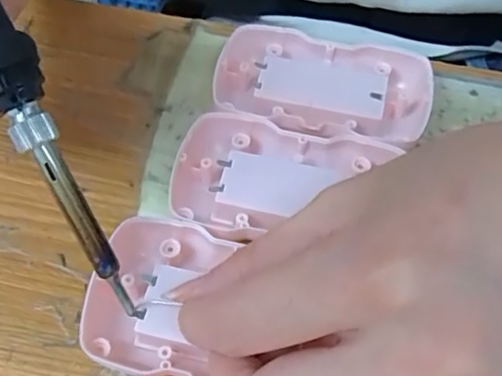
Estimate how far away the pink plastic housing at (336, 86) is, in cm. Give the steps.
Endpoints: (215, 65), (432, 108)
Real size ≈ 9.5 cm
Size in the image = √((432 − 215)² + (108 − 65)²) = 221 px
Focal length ≈ 550 px
Distance = focal length × real size / size in the image = 550 × 9.5 / 221 = 23.6 cm
